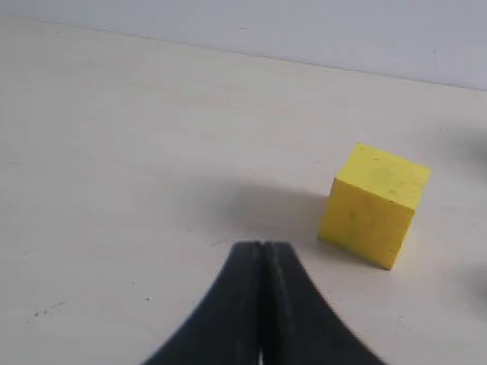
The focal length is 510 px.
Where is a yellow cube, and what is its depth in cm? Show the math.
Location: (378, 186)
Opposite edges: (351, 251), (392, 155)
Apparent size = √((392 - 351)² + (251 - 155)²) = 104 px
Real size ≈ 8.1 cm
Distance from the camera = focal length × real size / apparent size = 510 × 8.1 / 104 = 39.7 cm
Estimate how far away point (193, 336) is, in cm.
7.7
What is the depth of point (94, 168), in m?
0.434
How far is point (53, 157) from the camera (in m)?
0.439
